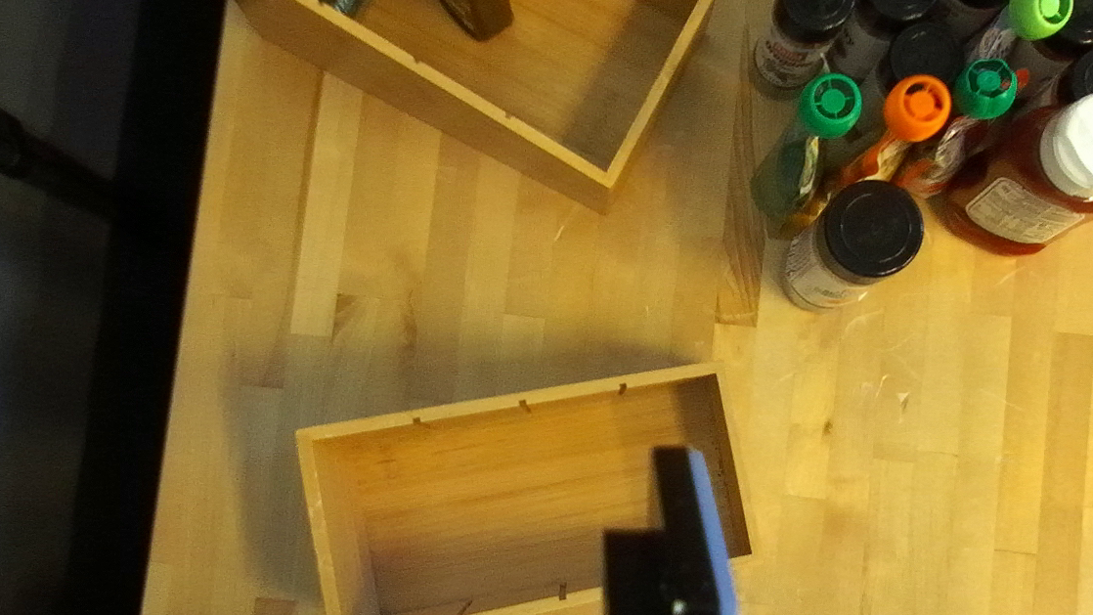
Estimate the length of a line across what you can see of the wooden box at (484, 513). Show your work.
Real size ≈ 26.3 cm
Edges: (314, 543), (735, 471)
Size in the image = √((735 − 314)² + (543 − 471)²) = 427 px
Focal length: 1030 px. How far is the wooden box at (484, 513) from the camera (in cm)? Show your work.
Depth = focal length × real size / size in the image = 1030 × 26.3 / 427 = 63.4 cm
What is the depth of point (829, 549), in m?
0.675
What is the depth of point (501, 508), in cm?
67.0
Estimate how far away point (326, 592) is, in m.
0.559
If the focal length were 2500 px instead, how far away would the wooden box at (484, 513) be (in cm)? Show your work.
Depth = focal length × real size / size in the image = 2500 × 26.3 / 427 = 154.0 cm
